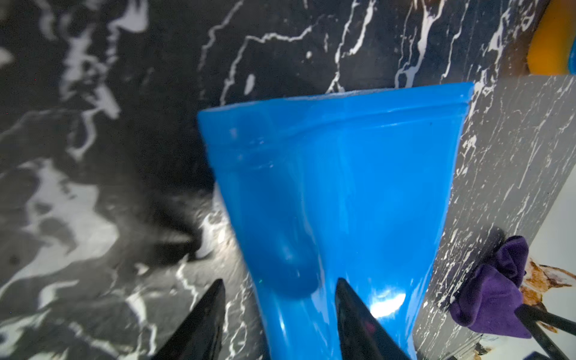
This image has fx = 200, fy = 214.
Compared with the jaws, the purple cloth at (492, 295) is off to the right.
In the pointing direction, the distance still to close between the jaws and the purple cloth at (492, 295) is 14.9 cm.
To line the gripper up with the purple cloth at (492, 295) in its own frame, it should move 34.8 cm to the right and 22.6 cm down.
